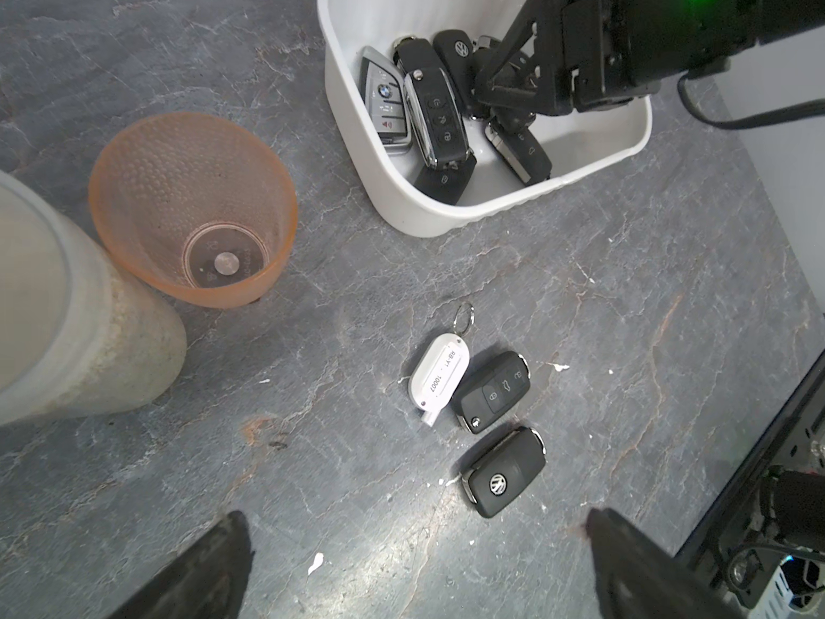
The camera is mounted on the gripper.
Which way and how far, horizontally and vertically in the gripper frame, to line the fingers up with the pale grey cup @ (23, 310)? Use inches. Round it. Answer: It's 4 in to the left and 2 in up in the gripper's frame.
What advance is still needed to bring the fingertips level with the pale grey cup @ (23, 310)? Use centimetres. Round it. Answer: 2 cm more.
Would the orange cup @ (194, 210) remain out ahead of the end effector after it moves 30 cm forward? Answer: Nope.
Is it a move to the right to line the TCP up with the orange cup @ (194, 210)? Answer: Nope.
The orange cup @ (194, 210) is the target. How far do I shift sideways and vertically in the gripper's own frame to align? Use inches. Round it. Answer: The sideways and vertical offset from the gripper's axis to the orange cup @ (194, 210) is 5 in to the left and 2 in up.
